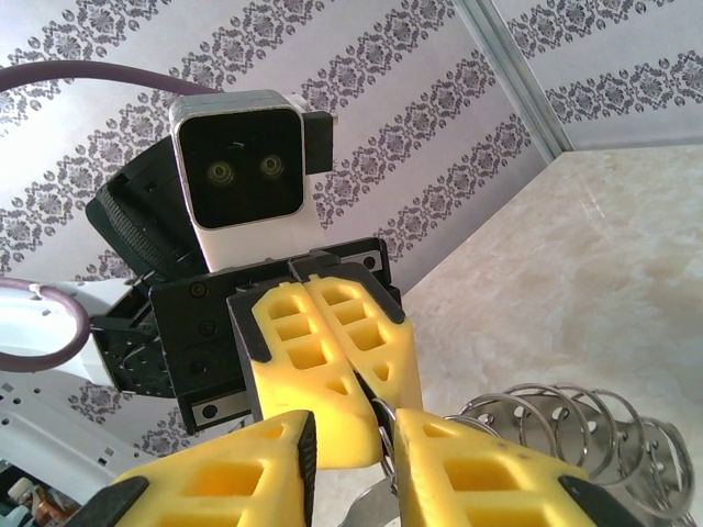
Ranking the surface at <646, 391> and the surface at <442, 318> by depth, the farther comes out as the surface at <442, 318>.
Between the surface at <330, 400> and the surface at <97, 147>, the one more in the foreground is the surface at <330, 400>.
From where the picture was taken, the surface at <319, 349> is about 5 inches away.
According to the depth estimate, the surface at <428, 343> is 23 inches from the camera.
